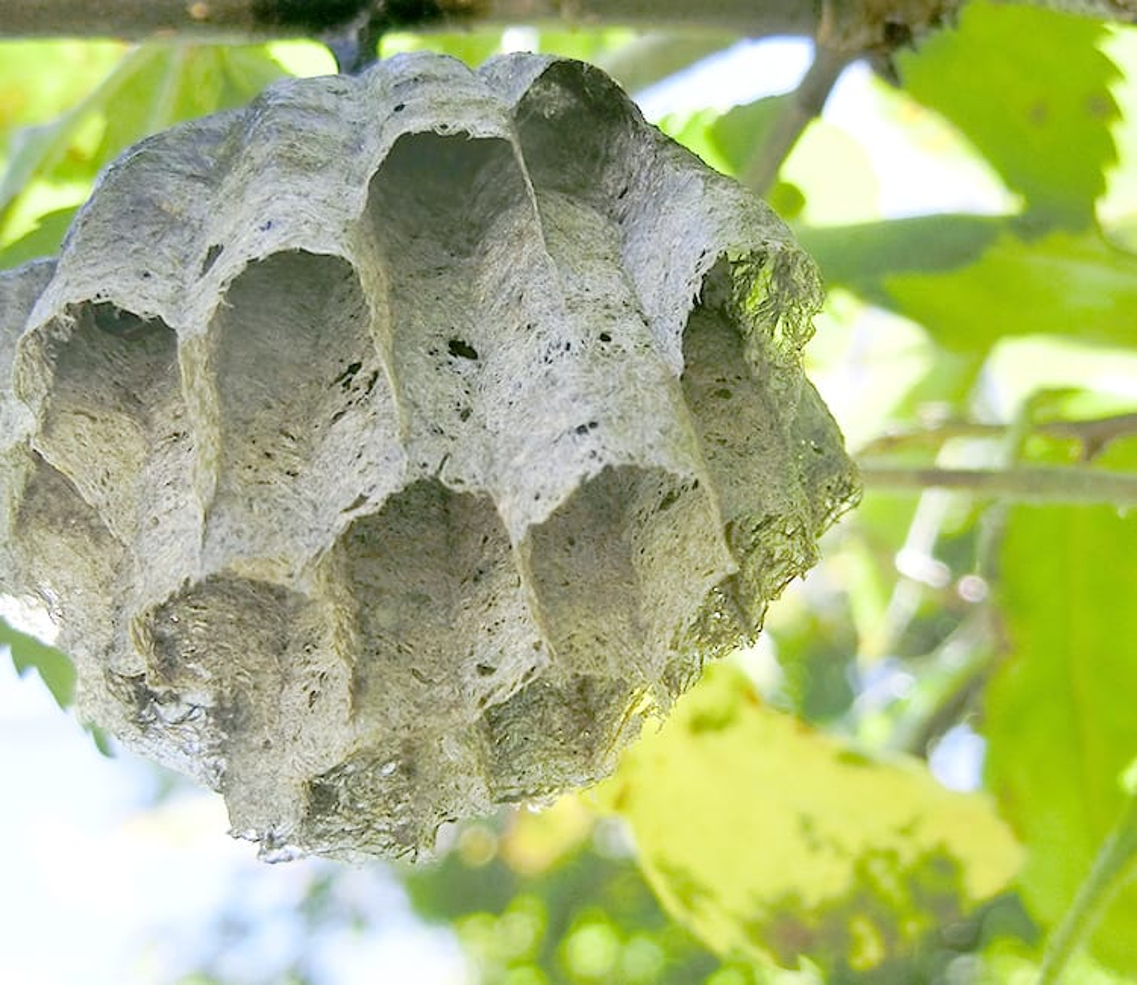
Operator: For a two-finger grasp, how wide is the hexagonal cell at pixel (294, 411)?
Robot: Approximately 6 millimetres.
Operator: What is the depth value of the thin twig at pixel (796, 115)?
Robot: That's 103 millimetres.
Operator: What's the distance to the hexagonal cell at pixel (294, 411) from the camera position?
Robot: I'd estimate 80 millimetres.
